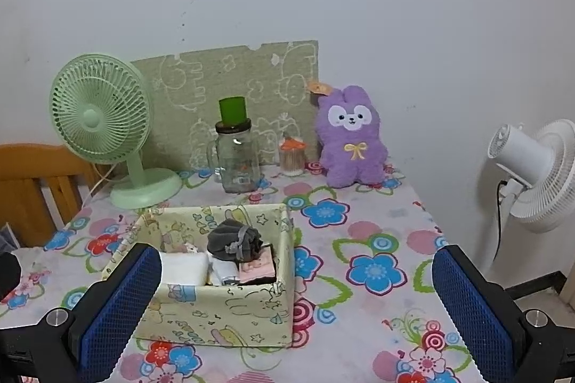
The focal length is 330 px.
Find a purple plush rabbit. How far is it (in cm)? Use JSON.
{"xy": [351, 137], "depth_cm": 63.7}
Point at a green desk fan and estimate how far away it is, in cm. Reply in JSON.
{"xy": [106, 124], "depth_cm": 50.6}
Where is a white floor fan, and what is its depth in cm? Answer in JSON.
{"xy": [543, 171], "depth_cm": 59.5}
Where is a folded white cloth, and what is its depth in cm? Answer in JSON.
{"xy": [186, 267], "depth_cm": 32.6}
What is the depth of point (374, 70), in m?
0.71
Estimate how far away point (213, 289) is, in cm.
27.0
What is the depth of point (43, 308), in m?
0.33
